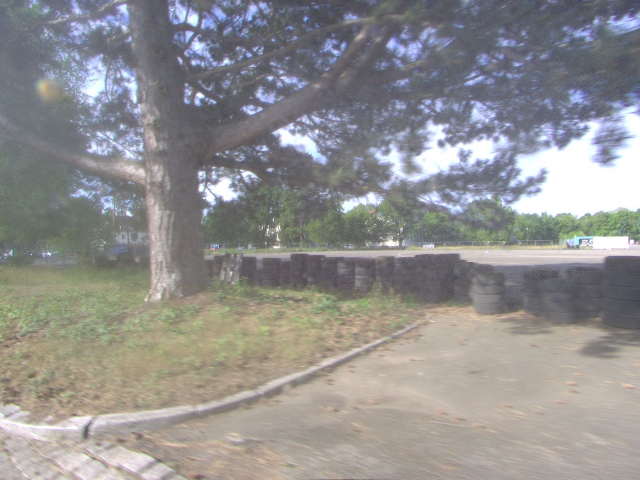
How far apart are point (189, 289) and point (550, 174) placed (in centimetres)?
877

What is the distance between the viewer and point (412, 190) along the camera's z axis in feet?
21.3

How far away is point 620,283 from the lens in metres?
6.27

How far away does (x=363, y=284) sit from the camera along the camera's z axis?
9376mm

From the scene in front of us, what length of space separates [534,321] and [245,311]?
5194mm

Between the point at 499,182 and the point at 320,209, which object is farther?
the point at 320,209

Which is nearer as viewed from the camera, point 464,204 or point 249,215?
point 464,204

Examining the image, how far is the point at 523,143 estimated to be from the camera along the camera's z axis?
13.7 ft

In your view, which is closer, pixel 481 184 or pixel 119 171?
pixel 119 171

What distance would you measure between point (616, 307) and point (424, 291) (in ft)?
12.7

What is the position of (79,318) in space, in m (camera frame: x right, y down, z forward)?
(-4.07, 1.28, 6.93)

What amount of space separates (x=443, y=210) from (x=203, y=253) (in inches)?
258

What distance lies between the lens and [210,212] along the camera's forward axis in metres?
14.3

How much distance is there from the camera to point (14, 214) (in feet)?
49.2

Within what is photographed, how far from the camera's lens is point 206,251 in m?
7.54

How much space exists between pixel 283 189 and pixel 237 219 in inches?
103

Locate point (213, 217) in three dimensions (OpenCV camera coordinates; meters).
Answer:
(-3.86, -0.76, 14.56)

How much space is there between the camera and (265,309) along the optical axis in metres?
6.53

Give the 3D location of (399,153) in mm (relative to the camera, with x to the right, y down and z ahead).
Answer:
(1023, -1076, 5013)

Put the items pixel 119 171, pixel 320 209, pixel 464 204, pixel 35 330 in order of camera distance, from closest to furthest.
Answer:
pixel 35 330 → pixel 119 171 → pixel 464 204 → pixel 320 209

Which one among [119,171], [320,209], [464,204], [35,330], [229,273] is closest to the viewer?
[35,330]

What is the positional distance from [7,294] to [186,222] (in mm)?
6907

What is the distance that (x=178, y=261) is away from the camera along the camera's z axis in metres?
7.15
